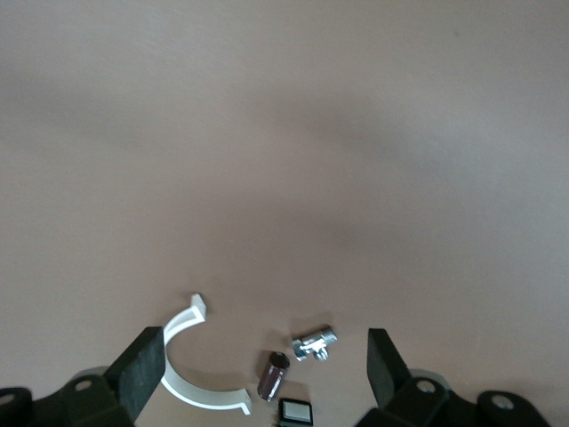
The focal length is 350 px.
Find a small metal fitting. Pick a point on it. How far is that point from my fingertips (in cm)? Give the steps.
Where the fingertips would meet: pixel (265, 347), depth ≈ 16.4 cm
Small metal fitting: pixel (313, 342), depth ≈ 45.2 cm
Forward = object depth − fingertip depth = 45.2 − 16.4 = 28.8 cm
Right of the fingertips ≈ 4.5 cm
Down from the fingertips ≈ 10.3 cm
Total distance = √(forward² + right² + down²) = √(28.8² + 4.5² + 10.3²) = 30.9 cm
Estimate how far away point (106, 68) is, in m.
0.328
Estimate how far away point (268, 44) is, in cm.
33.0
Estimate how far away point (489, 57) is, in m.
0.349
